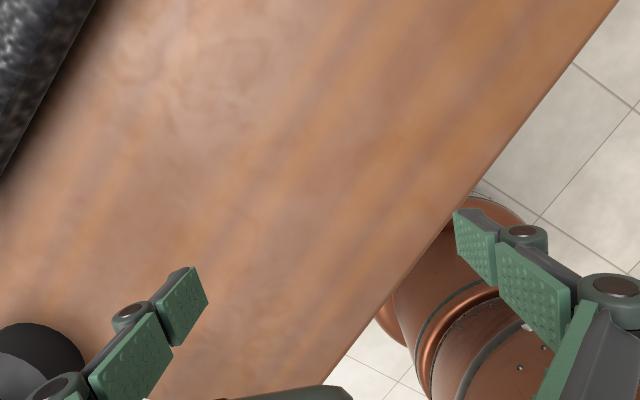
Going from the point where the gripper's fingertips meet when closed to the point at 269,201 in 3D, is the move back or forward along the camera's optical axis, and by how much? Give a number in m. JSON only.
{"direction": "forward", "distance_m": 0.086}

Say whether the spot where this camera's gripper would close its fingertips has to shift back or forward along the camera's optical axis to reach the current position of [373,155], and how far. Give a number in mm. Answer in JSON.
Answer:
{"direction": "forward", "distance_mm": 75}

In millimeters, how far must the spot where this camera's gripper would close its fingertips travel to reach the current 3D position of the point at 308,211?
91

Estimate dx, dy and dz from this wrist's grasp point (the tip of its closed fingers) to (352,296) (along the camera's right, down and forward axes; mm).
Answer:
(27, 53, 110)

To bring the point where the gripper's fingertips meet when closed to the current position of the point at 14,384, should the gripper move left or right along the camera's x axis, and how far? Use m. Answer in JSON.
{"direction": "left", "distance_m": 0.251}

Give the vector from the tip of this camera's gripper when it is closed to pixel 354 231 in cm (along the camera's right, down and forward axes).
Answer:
(2.7, -0.6, 9.2)

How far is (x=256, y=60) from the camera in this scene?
0.23m

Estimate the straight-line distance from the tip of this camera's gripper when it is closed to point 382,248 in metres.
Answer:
0.11

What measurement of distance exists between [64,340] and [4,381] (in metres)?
0.04

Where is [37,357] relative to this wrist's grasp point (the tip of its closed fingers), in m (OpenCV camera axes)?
(-0.241, 0.101, 0.097)

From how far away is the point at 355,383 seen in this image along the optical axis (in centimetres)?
123.4

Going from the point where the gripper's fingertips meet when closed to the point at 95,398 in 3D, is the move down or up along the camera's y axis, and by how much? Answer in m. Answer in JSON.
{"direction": "down", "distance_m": 0.037}

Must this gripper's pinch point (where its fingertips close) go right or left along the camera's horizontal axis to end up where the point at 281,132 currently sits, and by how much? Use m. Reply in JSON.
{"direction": "left", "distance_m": 0.031}

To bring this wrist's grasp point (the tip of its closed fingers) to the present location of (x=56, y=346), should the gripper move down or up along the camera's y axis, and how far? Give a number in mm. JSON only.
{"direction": "down", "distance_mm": 99}

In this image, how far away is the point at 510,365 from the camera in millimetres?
345

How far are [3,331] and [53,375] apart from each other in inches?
2.53

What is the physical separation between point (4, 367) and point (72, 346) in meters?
0.04

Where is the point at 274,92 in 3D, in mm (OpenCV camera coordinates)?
(-33, -79, 232)

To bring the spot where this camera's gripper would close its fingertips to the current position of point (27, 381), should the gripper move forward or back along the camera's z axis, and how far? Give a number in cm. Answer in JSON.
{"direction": "forward", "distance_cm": 9.0}

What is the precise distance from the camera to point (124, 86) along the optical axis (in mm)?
231
